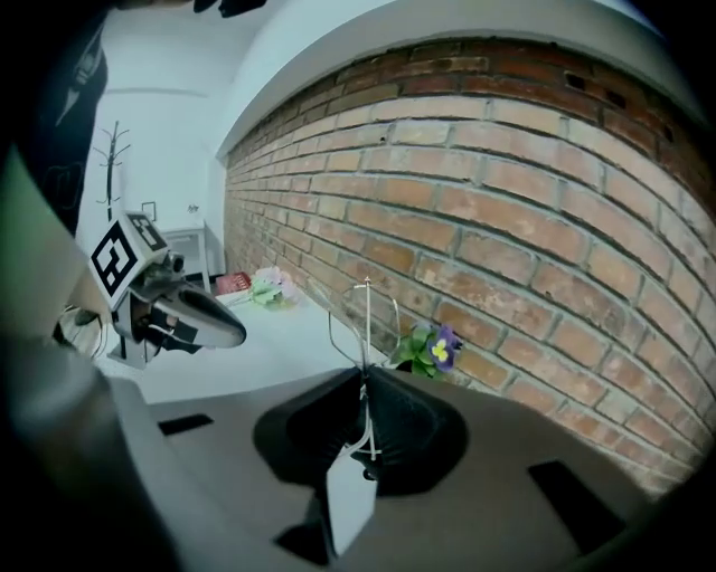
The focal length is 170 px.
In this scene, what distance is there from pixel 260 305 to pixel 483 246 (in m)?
0.511

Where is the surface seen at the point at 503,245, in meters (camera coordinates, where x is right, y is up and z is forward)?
(0.202, 0.057, 0.198)

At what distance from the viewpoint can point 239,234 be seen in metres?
0.993

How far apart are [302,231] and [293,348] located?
0.345 meters

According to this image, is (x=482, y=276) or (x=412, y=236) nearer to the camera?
(x=482, y=276)

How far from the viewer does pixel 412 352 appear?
238 millimetres

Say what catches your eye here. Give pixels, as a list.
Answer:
- thin wire-framed glasses [368, 325]

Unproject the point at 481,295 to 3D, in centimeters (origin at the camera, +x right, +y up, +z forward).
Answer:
(18.3, -1.7, 23.0)

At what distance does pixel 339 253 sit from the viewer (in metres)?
0.405

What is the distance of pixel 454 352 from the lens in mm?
194

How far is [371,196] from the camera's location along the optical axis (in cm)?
32.1

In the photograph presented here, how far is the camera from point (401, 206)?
11.34 inches

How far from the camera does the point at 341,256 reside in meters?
0.402

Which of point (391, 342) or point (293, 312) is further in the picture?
point (293, 312)

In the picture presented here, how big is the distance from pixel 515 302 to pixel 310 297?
50.5cm

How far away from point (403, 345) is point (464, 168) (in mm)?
295

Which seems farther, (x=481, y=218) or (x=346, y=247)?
(x=346, y=247)

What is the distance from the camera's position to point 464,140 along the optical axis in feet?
0.637
